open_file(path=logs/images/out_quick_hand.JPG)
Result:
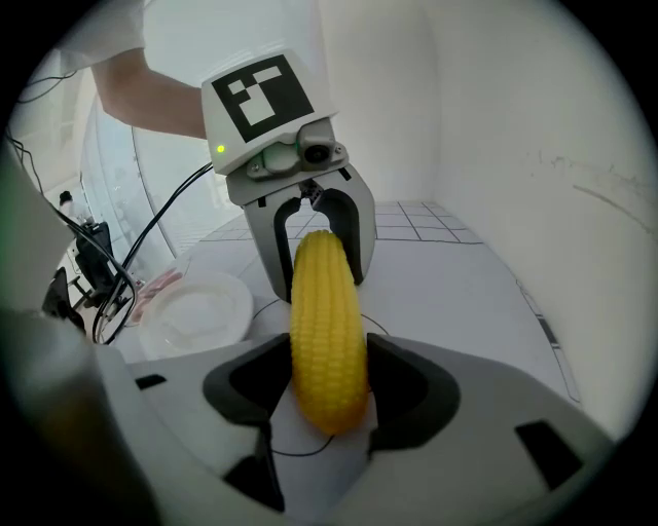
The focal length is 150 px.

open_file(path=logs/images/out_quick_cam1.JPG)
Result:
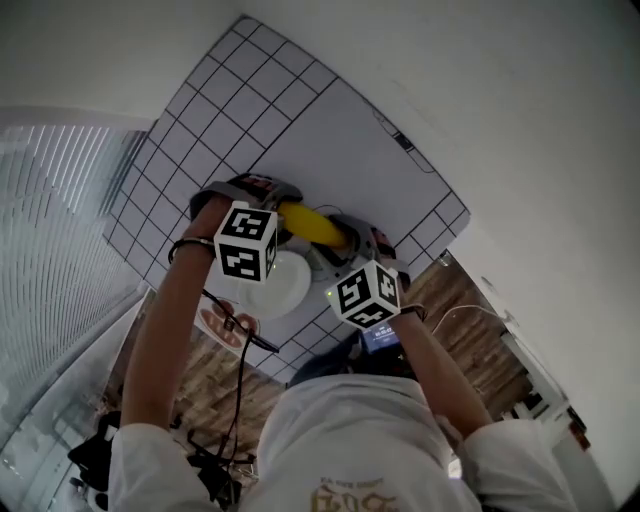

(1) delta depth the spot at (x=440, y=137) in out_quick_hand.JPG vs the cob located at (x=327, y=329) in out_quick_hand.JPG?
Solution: 18.8 centimetres
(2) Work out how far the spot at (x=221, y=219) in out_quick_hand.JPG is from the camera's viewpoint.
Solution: 54.6 centimetres
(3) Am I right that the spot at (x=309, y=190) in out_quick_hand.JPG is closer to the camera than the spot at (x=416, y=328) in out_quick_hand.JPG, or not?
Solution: No
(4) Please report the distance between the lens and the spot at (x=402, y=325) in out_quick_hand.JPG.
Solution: 11.5 centimetres
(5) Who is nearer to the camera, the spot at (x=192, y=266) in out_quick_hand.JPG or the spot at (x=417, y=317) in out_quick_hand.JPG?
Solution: The spot at (x=417, y=317) in out_quick_hand.JPG
